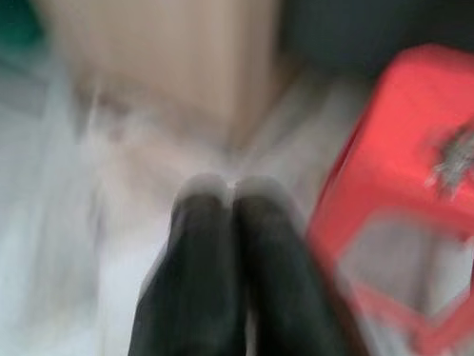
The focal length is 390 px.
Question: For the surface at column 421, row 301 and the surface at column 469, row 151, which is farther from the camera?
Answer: the surface at column 421, row 301

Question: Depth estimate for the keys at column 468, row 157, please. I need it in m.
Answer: 0.503 m

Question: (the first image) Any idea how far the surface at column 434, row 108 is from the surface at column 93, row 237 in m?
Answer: 0.766 m

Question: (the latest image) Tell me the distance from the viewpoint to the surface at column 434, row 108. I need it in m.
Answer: 0.560 m

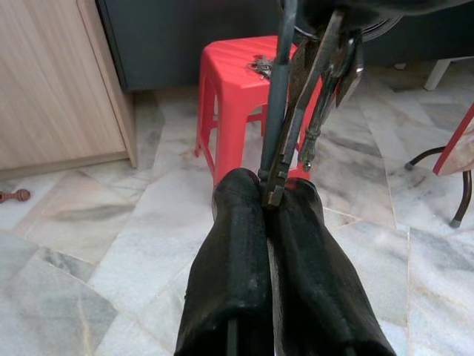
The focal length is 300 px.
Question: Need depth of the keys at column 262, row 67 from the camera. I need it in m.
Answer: 0.752 m

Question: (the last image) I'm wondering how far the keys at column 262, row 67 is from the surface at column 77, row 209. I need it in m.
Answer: 0.737 m

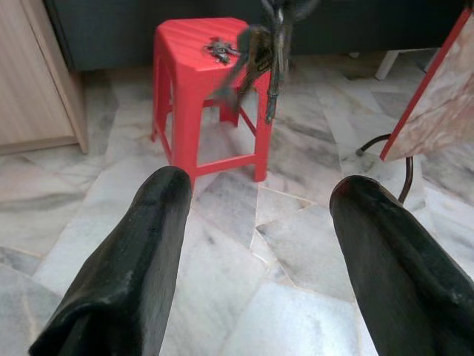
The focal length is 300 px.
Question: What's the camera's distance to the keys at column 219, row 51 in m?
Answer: 0.732 m

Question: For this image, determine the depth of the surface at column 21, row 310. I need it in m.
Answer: 0.716 m

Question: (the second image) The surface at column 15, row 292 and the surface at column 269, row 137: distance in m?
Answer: 0.989 m

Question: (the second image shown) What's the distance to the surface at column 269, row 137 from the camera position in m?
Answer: 0.086 m

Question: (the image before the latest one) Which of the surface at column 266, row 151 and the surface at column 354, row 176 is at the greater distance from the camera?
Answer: the surface at column 354, row 176

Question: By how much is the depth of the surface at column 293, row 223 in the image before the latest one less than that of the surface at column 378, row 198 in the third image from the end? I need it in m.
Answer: 0.412 m

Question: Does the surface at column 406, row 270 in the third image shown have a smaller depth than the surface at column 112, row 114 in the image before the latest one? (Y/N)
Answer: Y

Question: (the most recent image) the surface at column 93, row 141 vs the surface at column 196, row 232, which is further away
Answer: the surface at column 93, row 141

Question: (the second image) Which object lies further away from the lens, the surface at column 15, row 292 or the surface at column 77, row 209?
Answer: the surface at column 77, row 209

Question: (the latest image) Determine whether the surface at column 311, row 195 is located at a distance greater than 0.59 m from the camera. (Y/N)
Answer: Y

